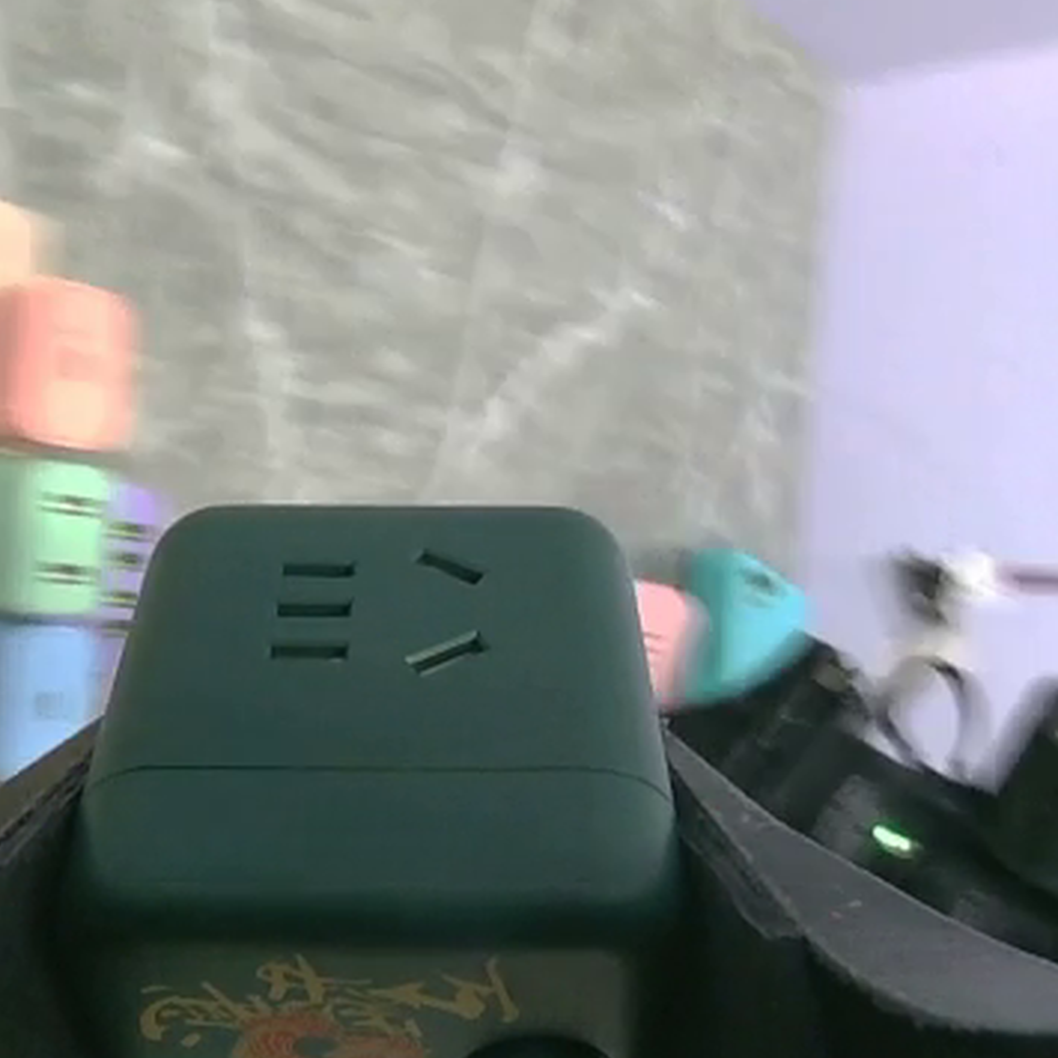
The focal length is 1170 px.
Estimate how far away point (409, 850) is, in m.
0.099
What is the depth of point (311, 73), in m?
0.447
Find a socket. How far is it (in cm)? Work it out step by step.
Location: (371, 886)
Edge pixels: (73, 840), (675, 840)
Apparent size = 675 - 73 = 602 px
Actual size ≈ 5.3 cm
Distance from the camera = focal length × actual size / apparent size = 1170 × 5.3 / 602 = 10.3 cm
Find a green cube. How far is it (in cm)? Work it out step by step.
Location: (25, 514)
Edge pixels: (17, 615), (33, 458)
Apparent size = √((33 - 17)² + (615 - 458)²) = 158 px
Actual size ≈ 4.1 cm
Distance from the camera = focal length × actual size / apparent size = 1170 × 4.1 / 158 = 30.4 cm
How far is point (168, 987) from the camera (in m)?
0.102
